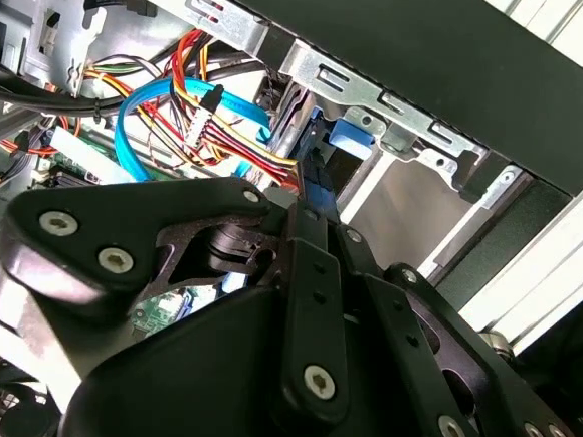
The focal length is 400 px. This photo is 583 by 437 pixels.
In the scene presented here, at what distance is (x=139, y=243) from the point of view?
0.250ft

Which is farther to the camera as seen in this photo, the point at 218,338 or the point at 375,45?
the point at 375,45

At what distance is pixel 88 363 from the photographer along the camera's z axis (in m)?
0.06

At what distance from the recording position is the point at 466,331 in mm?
109

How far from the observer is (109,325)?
0.232 feet

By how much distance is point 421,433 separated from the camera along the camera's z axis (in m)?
0.07

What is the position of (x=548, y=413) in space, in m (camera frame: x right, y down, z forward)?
(0.057, 0.044, 0.090)

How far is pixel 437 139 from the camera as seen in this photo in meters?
0.15

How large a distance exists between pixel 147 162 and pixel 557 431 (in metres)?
0.31

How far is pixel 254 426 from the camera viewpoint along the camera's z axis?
0.06m

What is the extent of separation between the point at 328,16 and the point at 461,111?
5.6cm

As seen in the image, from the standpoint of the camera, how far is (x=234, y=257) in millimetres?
112

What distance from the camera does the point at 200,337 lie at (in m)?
0.07

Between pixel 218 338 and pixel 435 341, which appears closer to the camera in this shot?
pixel 218 338

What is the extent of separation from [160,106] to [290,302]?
0.652 ft

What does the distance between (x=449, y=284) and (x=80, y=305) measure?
15.2 cm

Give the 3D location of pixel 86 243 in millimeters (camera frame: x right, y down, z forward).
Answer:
(-37, 5, 70)

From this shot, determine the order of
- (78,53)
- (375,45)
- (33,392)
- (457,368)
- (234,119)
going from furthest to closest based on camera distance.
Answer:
(33,392), (234,119), (78,53), (375,45), (457,368)

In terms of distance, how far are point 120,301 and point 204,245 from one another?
4.2cm

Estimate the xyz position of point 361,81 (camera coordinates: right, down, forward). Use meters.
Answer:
(0.024, -0.047, 0.137)

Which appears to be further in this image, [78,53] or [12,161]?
[12,161]

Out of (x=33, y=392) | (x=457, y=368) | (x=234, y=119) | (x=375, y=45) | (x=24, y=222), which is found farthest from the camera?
(x=33, y=392)

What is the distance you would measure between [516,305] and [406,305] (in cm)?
10.9
